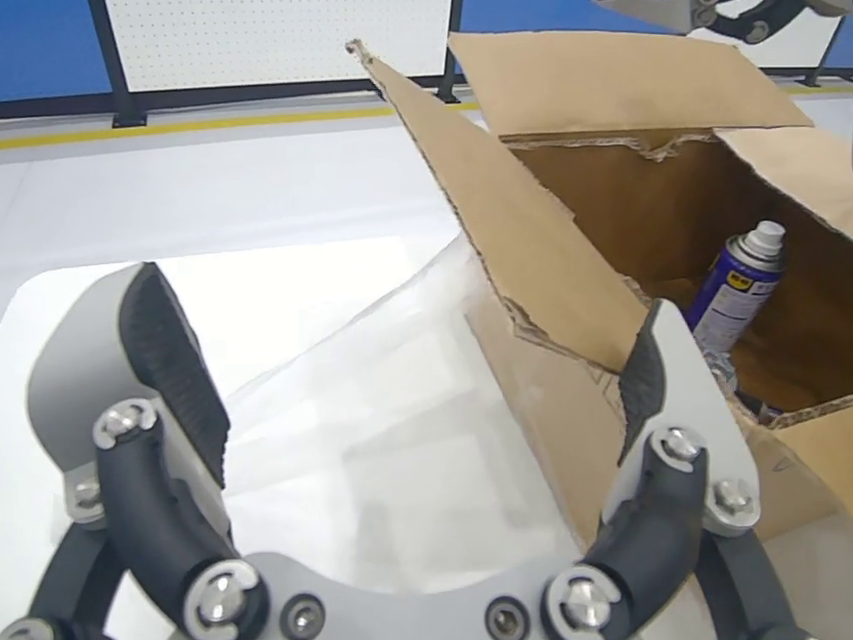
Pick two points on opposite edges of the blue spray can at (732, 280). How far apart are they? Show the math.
True size ≈ 4.3 cm
Endpoints: (712, 266), (763, 302)
Apparent size = √((763 − 712)² + (302 − 266)²) = 62 px
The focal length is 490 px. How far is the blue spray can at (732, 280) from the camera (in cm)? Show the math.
Distance from the camera = focal length × true size ÷ apparent size = 490 × 4.3 ÷ 62 = 34.0 cm
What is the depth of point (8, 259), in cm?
133.0
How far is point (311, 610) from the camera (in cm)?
6.1
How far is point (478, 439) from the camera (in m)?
0.336
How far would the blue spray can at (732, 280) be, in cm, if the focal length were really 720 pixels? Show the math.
Distance from the camera = focal length × true size ÷ apparent size = 720 × 4.3 ÷ 62 = 49.9 cm
